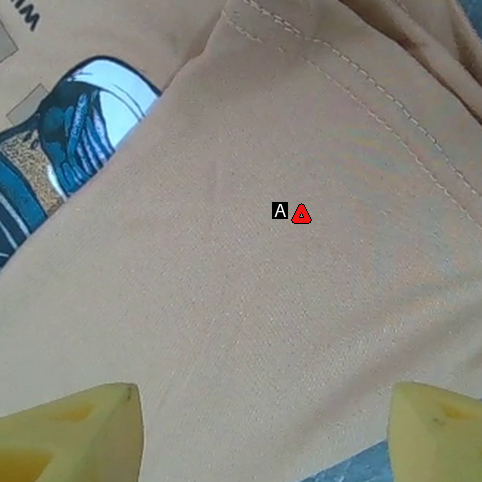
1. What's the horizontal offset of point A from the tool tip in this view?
Right 10 mm
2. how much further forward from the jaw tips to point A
About 74 mm
